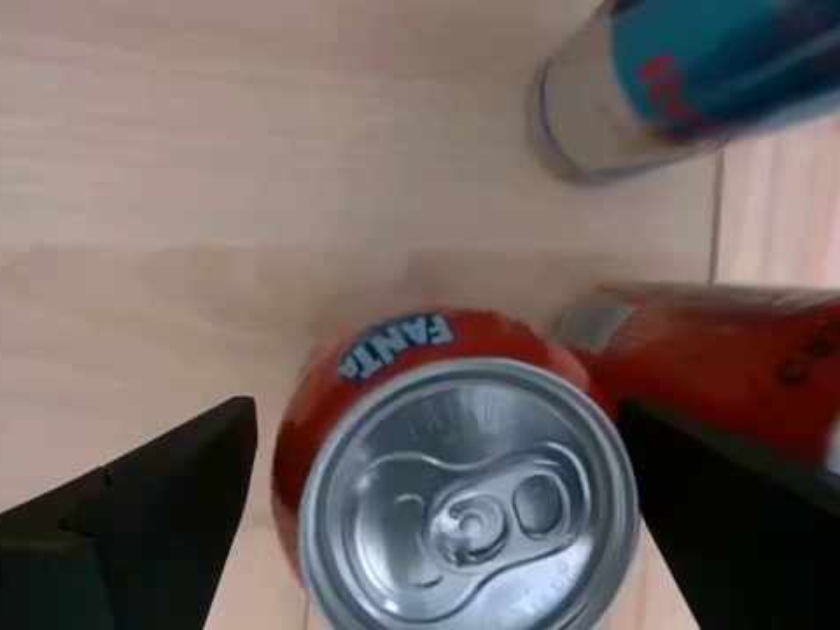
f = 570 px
**Question:** Trimming the picture strip by strip from its top, does the red can at x=811, y=368 survive longer than the blue can at x=679, y=76?
[1] no
[2] yes
**Answer:** [2]

**Question:** Drag the blue can at x=679, y=76 horizontally toward the nearest side edge of the frame. Which of its sides is at the front, left or right?
[1] right
[2] left
**Answer:** [1]

**Question:** Trimming the image upward from its lower edge, which of the orange can at x=454, y=482 or the blue can at x=679, y=76 is the last to be trimmed off?
[1] the blue can
[2] the orange can
**Answer:** [1]

**Question:** Would shifting the blue can at x=679, y=76 to the left, in the camera's view, reduce its clearance from the orange can at x=454, y=482?
[1] yes
[2] no
**Answer:** [1]

**Question:** Trimming the picture from its left side, which would disappear sooner: the orange can at x=454, y=482 or the red can at x=811, y=368?
[1] the red can
[2] the orange can
**Answer:** [2]

